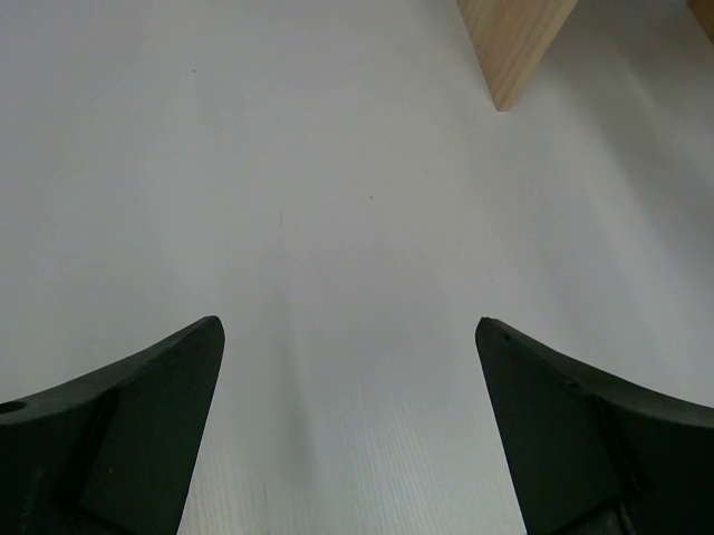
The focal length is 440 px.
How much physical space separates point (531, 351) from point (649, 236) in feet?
1.55

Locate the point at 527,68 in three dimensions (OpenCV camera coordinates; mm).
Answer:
(181, -218, 463)

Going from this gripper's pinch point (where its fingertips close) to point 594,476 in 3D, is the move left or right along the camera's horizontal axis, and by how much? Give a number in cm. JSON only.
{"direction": "right", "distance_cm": 4.5}

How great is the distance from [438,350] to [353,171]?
0.668 feet

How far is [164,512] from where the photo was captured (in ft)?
0.34

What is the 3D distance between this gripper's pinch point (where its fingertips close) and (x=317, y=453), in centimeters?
23.9

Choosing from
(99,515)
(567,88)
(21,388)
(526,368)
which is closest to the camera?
(99,515)

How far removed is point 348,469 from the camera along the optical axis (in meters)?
0.35

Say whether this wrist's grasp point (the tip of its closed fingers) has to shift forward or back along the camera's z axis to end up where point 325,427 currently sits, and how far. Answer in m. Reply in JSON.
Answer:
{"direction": "forward", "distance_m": 0.208}

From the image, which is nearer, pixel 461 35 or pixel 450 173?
pixel 450 173

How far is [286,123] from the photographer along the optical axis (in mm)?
469

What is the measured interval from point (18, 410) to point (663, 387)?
0.50m

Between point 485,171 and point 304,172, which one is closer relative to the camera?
point 304,172

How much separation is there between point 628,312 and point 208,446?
0.42 m

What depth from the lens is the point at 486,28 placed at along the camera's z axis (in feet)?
1.71

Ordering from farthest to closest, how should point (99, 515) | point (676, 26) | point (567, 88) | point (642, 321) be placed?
point (676, 26), point (567, 88), point (642, 321), point (99, 515)

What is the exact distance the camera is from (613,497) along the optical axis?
0.241 ft

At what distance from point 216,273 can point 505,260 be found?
11.13 inches

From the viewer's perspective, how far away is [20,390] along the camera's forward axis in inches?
13.21

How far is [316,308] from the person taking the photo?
39.5 cm

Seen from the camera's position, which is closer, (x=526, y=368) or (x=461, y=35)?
(x=526, y=368)

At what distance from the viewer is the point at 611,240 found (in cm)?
47.2

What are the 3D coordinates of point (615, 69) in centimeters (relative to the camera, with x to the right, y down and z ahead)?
(34.6, -27.3, 58.0)

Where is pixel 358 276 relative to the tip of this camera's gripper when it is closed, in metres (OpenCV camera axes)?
(0.002, -0.014, 0.263)

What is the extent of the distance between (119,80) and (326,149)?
23.3 centimetres

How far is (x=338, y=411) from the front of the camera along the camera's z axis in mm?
363

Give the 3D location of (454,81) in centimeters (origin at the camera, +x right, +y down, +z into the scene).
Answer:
(11.7, -23.2, 52.8)
